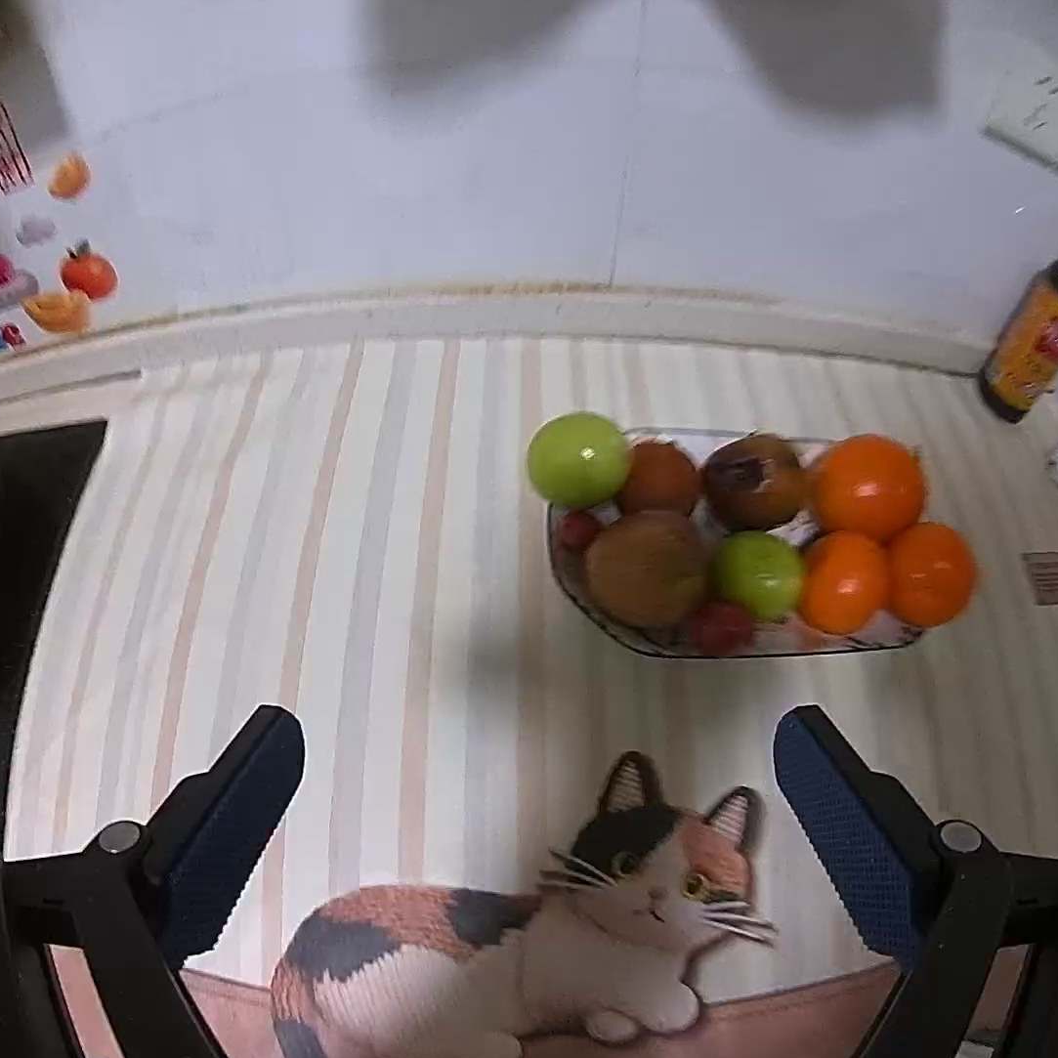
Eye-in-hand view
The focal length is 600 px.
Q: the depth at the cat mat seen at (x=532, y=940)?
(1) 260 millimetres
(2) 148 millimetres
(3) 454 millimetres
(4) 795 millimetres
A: 1
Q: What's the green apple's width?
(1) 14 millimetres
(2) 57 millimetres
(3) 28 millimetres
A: 2
